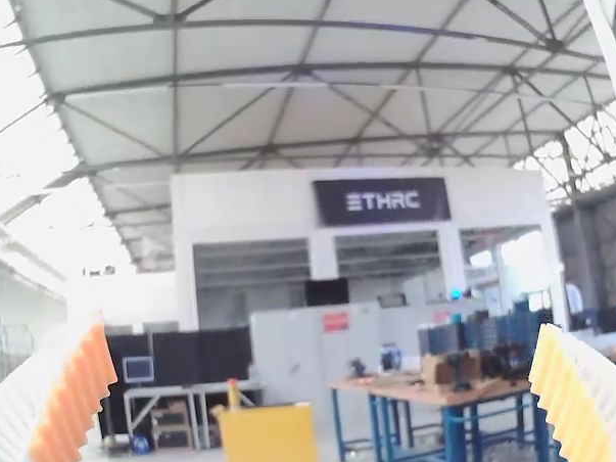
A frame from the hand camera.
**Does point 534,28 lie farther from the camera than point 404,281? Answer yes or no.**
no

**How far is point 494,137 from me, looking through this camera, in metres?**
6.89

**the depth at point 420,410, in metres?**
5.98

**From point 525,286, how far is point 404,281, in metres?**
1.58

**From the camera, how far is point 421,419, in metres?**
5.92

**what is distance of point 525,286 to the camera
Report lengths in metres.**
6.40

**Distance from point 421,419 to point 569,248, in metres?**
2.70

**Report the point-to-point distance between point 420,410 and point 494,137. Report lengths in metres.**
3.55

